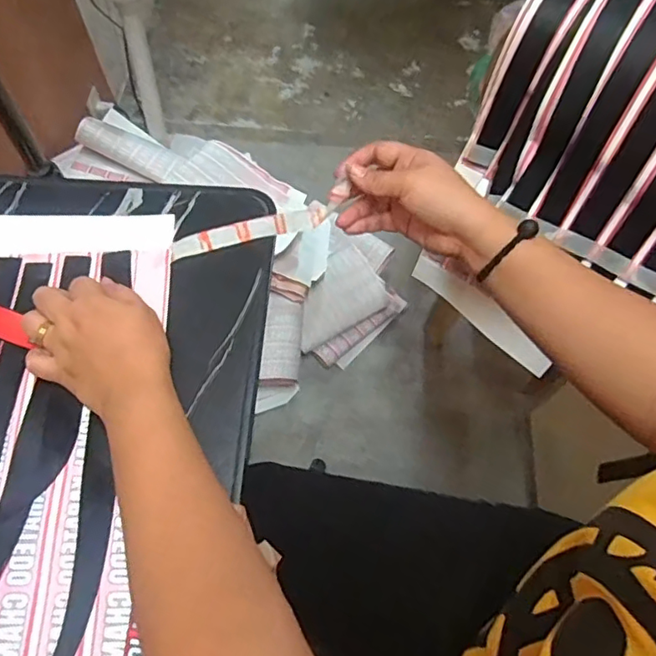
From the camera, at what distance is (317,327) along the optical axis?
114.5 centimetres

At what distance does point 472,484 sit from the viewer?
1100 millimetres

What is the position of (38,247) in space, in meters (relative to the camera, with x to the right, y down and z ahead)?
(-0.257, -0.072, 0.477)

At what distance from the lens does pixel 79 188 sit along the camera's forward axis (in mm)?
521

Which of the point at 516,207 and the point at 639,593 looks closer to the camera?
the point at 639,593

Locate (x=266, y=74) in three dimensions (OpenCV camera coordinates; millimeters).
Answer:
(-178, -712, 1577)

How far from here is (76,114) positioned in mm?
1181

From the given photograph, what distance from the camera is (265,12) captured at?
166.4 cm

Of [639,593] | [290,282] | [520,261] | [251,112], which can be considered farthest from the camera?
[251,112]

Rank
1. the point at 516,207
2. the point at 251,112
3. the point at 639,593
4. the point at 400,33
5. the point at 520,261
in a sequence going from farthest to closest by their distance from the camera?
the point at 400,33 → the point at 251,112 → the point at 516,207 → the point at 520,261 → the point at 639,593

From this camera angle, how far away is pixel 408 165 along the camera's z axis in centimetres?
48.1

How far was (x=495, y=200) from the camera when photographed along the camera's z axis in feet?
1.99

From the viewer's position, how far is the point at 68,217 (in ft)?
1.60

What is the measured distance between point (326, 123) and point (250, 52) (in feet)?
1.19

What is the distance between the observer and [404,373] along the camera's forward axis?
3.854 ft

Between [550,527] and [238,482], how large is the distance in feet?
1.05

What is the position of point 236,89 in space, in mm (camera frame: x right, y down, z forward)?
(-258, -667, 1561)

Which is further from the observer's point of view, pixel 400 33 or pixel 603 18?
pixel 400 33

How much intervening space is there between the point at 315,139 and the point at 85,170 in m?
0.64

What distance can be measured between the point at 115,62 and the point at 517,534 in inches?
54.25

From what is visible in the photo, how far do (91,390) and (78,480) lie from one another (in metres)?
0.07

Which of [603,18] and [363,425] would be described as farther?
[363,425]

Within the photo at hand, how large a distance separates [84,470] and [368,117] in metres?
1.29
